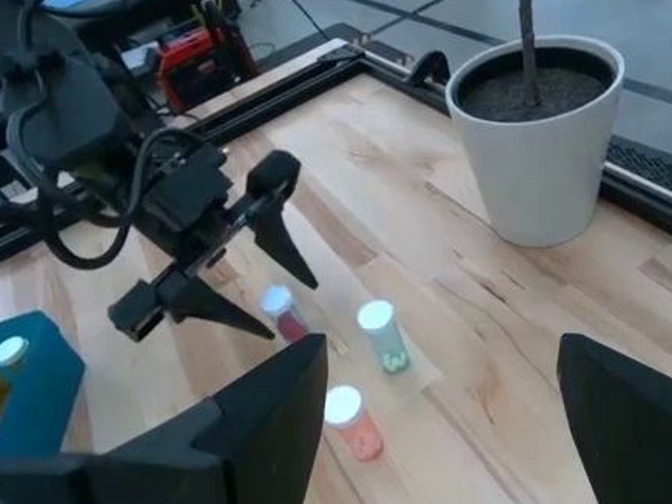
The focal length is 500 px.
**The point at (54, 358) is how far from the camera? Reply in plain English.**
I'd estimate 470 millimeters.

**Let me know the depth of the point at (307, 63). Reply in plain English.**
892 millimeters from the camera.

**How far from the point at (316, 375) is the point at (307, 63)? Reply in plain English.**
Best guess: 869 millimeters.

**From where this photo was taken, how far away is the point at (517, 268)? Reply in plain English.**
About 423 millimeters.

**Give me the range from the camera to the point at (526, 302). Reply in plain English.**
Roughly 395 millimeters from the viewpoint.

**Is the point at (316, 375) in front of the point at (273, 84), as seen from the camera?**
Yes

